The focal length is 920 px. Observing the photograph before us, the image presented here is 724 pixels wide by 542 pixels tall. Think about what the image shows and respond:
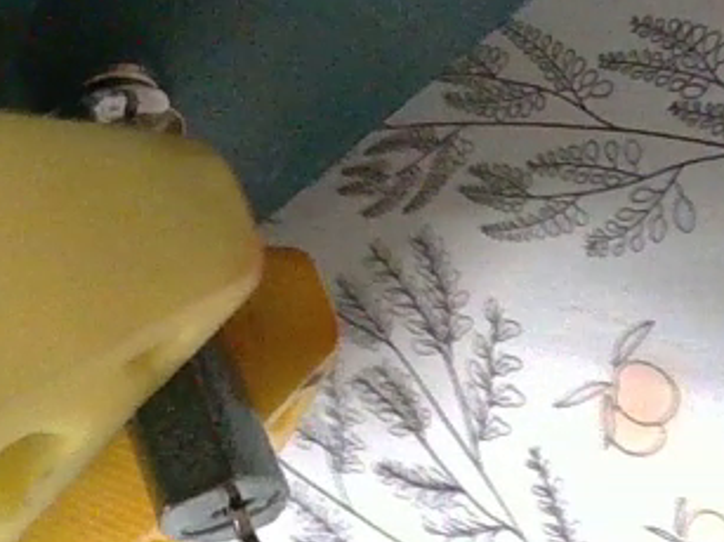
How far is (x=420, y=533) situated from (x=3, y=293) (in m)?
0.11

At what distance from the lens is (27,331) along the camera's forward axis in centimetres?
6.8

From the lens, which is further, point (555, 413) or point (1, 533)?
point (555, 413)

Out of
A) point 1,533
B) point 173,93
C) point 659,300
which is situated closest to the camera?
point 1,533

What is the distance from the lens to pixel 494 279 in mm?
150

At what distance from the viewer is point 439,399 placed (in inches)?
6.16

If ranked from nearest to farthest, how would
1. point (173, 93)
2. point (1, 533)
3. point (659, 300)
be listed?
point (1, 533) < point (173, 93) < point (659, 300)

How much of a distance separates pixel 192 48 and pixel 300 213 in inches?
3.26

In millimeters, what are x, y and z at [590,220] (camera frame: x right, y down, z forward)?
(33, -7, 139)

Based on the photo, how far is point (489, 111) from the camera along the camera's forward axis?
150 millimetres

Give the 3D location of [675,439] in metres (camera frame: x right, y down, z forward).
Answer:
(0.043, 0.023, 0.130)

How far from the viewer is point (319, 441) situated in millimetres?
174

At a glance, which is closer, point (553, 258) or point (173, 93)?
point (173, 93)

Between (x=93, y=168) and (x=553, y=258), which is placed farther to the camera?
(x=553, y=258)

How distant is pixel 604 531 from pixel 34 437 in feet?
0.30

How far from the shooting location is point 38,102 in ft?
0.31

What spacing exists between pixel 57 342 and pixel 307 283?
4.5 centimetres

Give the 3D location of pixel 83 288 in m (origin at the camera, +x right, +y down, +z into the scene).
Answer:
(-0.022, 0.001, 0.072)

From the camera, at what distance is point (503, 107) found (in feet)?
0.49

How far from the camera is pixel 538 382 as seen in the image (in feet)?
0.47

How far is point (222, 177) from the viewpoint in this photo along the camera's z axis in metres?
0.09
